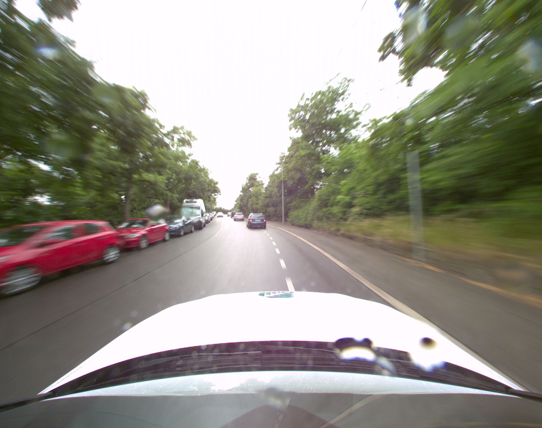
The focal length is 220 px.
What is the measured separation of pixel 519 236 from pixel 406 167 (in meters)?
6.22

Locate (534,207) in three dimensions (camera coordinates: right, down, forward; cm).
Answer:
(456, -11, 366)

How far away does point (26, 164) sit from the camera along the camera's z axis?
7188 millimetres

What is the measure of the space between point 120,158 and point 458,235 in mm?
15296

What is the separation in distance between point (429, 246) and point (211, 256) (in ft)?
21.7

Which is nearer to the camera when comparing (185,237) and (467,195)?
(467,195)

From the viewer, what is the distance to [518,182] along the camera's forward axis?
577 cm

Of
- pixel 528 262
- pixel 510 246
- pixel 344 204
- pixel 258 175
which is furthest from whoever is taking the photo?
pixel 258 175

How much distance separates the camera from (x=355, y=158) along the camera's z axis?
1184cm

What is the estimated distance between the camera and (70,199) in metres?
13.9

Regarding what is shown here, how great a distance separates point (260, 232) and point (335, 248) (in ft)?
27.1

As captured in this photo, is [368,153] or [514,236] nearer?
[514,236]

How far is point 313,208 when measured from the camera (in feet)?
55.3

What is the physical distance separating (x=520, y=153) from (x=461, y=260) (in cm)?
355

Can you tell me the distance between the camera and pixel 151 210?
1242 inches

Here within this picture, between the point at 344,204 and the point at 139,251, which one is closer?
the point at 139,251

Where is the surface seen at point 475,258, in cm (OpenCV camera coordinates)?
(419, 90, 437)

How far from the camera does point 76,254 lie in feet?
19.3

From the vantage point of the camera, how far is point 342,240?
401 inches

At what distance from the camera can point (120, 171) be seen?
11.0 meters

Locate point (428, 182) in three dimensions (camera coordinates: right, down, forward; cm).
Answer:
(467, -92, 628)

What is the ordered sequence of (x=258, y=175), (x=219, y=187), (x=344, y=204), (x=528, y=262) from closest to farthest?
1. (x=528, y=262)
2. (x=344, y=204)
3. (x=219, y=187)
4. (x=258, y=175)

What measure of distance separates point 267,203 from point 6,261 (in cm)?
3587
